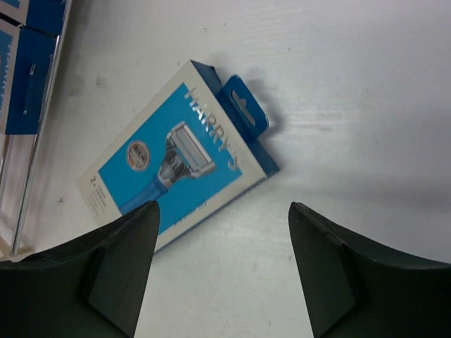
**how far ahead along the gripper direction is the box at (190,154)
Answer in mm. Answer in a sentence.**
To be level with the box at (190,154), the gripper must still advance 74 mm.

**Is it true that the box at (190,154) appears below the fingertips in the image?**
No.

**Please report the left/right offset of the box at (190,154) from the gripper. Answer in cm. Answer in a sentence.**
With respect to the gripper tips, the lateral displacement of the box at (190,154) is 2.4 cm to the left.

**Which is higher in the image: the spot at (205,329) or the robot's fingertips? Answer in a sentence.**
The robot's fingertips are higher in the image.

